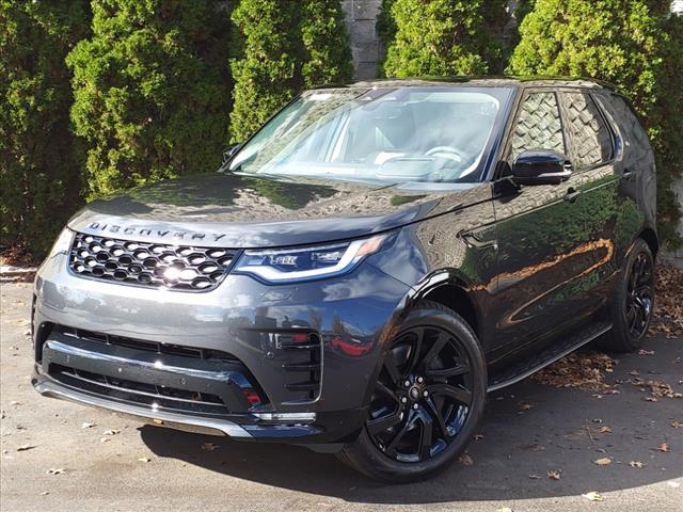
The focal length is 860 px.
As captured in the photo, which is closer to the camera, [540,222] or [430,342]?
[430,342]

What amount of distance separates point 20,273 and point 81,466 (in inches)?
194

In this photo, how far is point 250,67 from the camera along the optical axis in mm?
8109

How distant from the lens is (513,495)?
3801 mm

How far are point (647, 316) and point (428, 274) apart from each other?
3.17m

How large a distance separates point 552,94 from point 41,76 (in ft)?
17.3

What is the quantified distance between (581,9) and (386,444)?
5190 mm

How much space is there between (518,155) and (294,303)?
175 cm

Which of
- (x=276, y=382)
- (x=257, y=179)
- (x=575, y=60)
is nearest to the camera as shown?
(x=276, y=382)

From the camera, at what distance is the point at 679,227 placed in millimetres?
8273

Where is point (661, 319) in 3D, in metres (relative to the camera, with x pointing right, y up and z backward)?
(2.62, -0.52, -7.07)

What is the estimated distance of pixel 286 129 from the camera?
5238 mm

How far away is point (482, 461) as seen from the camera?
4.18 meters

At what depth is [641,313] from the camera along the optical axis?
6.21m

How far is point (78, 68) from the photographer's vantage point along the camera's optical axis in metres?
8.11

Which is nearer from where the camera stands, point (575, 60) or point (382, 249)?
point (382, 249)

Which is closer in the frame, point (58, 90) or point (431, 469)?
point (431, 469)

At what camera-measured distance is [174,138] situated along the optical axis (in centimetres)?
817

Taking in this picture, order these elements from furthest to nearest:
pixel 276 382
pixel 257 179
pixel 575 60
pixel 575 60 > pixel 257 179 > pixel 276 382

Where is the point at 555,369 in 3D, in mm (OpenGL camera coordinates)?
(1423, -756, -5738)

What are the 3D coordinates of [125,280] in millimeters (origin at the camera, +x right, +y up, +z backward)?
(-907, -101, -3621)

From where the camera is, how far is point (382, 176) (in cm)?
449

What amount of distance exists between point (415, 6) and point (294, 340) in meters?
5.49
